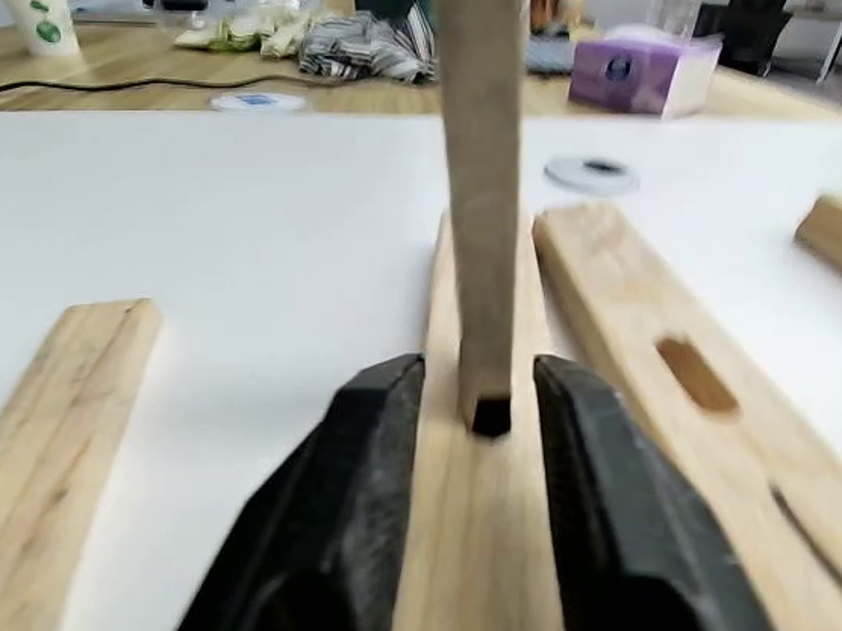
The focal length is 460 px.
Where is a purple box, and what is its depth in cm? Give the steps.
Location: (659, 76)
Edges: (573, 66), (710, 80)
Apparent size = √((710 - 573)² + (80 - 66)²) = 138 px
Actual size ≈ 14.4 cm
Depth = focal length · actual size / apparent size = 460 · 14.4 / 138 = 48.0 cm
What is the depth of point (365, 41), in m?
0.545
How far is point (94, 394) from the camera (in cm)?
11.9
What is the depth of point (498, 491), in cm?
10.0
